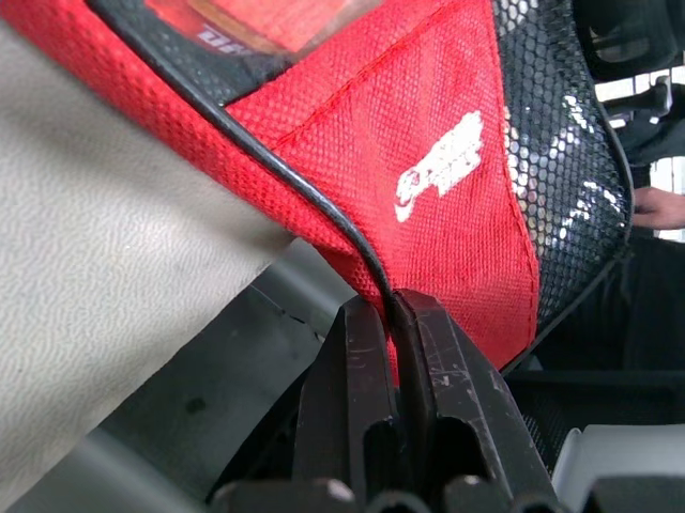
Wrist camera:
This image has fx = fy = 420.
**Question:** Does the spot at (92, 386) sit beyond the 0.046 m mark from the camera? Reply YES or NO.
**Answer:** YES.

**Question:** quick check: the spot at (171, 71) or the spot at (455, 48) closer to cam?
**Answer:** spot at (171, 71)

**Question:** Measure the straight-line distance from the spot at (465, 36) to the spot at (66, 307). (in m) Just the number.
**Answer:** 0.111

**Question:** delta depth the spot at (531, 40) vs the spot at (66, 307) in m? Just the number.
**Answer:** 0.067

